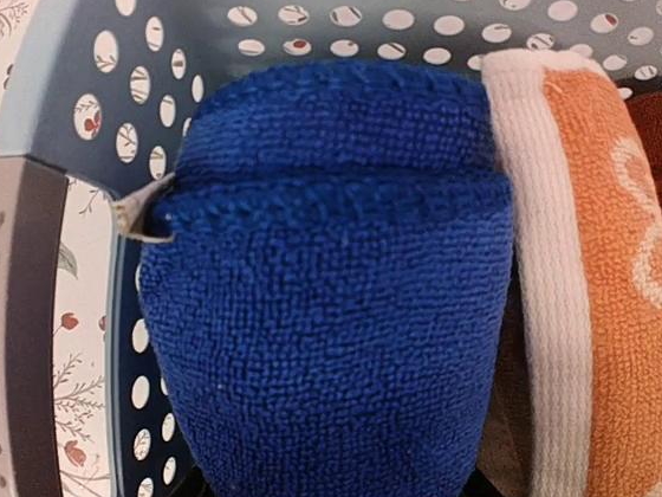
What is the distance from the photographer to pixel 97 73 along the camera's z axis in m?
0.06

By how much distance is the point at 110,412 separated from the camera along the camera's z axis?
3.03 inches

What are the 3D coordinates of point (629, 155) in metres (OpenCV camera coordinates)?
(0.063, -0.019, 0.067)

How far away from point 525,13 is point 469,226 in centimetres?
7.6

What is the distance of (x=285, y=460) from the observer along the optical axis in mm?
53

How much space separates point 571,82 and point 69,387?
0.614 ft

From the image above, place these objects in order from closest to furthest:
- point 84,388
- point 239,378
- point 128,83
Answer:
1. point 239,378
2. point 128,83
3. point 84,388

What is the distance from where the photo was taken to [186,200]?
53 mm

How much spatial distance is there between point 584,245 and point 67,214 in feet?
0.55

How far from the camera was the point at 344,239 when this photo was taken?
5.1 centimetres

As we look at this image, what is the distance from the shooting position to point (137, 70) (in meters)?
0.08

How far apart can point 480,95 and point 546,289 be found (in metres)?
0.04

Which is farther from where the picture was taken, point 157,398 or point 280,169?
point 157,398

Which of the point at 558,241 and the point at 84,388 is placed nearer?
the point at 558,241

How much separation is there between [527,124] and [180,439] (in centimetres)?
12.3

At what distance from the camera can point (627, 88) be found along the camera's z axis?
0.11m

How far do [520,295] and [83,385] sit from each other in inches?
5.91

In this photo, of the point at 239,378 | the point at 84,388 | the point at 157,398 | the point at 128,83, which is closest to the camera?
the point at 239,378

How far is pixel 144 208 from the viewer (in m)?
0.06

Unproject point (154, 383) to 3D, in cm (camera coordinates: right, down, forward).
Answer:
(-4.6, 3.6, 9.4)

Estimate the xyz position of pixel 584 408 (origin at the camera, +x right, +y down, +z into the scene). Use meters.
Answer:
(0.047, 0.030, 0.061)

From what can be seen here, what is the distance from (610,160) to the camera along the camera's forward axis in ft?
0.21
